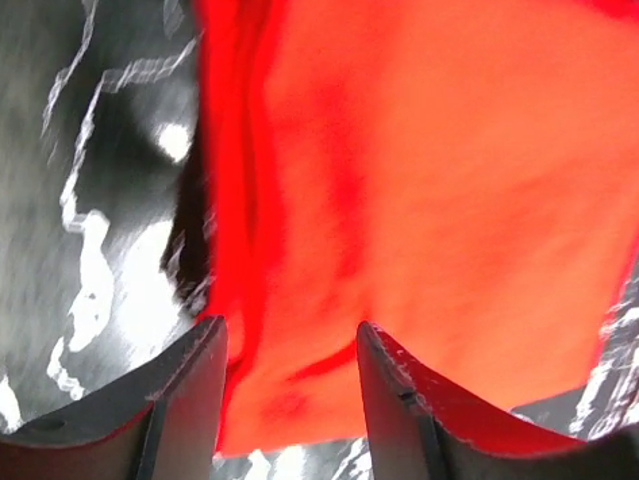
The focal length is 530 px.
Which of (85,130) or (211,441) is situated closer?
(211,441)

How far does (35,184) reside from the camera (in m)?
0.175

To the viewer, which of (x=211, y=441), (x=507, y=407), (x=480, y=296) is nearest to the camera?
(x=211, y=441)

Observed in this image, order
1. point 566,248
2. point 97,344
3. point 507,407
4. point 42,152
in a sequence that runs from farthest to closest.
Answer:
point 507,407, point 566,248, point 97,344, point 42,152

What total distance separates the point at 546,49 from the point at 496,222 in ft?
0.234

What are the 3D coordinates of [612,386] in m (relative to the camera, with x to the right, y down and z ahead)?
(0.216, 0.108, 0.390)

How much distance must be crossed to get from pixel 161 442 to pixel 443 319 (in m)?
0.171

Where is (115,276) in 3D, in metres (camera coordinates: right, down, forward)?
(-0.078, 0.014, 0.197)

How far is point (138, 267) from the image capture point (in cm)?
20.0

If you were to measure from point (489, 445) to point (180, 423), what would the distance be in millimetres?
55

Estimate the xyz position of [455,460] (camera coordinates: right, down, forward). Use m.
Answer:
(0.016, 0.026, 0.062)

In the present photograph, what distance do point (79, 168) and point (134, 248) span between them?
0.116ft

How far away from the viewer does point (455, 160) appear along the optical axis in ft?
0.700

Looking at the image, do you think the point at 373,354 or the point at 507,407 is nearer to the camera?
the point at 373,354

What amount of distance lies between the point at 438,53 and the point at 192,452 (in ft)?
0.517

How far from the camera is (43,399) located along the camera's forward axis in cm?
19.9

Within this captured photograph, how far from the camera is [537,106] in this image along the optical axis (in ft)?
0.730

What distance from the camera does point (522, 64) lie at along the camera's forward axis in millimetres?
211

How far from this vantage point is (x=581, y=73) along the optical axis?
227mm

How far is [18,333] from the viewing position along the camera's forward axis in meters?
0.187

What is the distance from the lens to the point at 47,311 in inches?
7.46

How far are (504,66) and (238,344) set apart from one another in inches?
5.78

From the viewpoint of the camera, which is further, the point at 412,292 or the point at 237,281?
the point at 412,292
